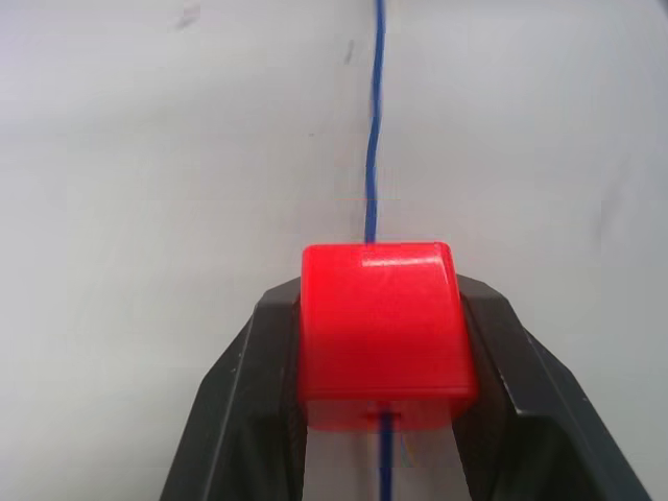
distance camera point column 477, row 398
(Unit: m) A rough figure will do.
~0.07 m
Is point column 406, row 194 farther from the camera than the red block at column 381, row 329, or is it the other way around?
Point column 406, row 194
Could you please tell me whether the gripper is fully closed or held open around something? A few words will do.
Held open around an object
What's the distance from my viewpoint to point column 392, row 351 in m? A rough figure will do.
~0.07 m
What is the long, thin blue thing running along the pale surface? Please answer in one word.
Line
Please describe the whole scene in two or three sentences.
A glossy red block sits between two dark gripper fingers at the bottom of the view. Beneath it is a pale, whitish surface with a few faint smudges. A thin blue line runs along the surface and passes behind the block.
